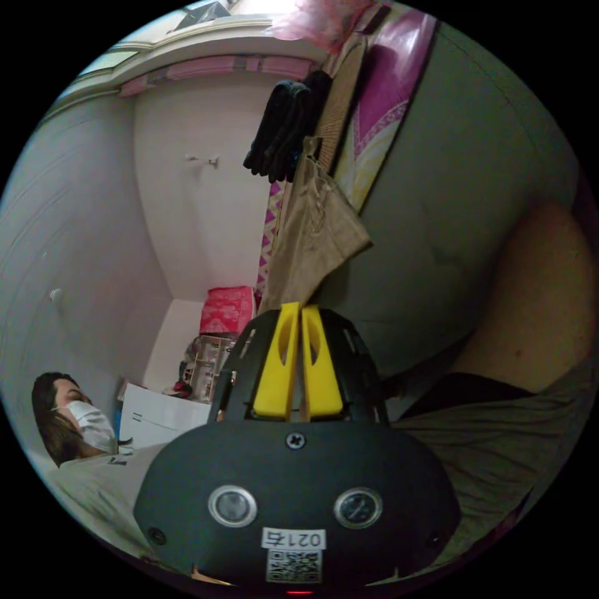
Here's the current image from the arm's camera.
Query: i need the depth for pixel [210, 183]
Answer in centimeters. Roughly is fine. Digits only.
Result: 172
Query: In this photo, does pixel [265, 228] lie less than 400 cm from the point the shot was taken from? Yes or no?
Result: Yes
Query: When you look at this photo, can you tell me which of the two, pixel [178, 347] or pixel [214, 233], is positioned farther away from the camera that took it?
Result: pixel [178, 347]
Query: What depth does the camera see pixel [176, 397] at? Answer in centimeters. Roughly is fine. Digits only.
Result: 228
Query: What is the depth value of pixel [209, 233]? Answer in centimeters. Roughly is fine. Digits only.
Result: 231
